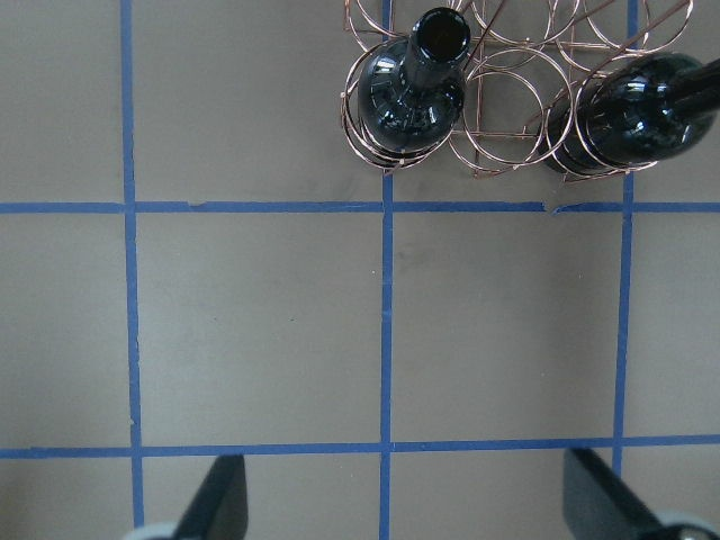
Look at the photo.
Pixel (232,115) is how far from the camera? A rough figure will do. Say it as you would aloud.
Forty-nine centimetres
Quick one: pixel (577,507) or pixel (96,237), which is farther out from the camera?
Pixel (96,237)
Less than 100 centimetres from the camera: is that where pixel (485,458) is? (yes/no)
Yes
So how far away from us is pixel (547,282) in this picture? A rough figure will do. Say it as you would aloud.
Fifty-one centimetres
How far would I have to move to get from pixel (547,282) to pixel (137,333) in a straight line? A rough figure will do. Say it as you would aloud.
Forty centimetres
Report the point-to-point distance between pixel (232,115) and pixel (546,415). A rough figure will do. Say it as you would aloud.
Forty-three centimetres
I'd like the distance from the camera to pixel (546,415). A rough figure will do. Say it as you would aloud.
Fifty-two centimetres
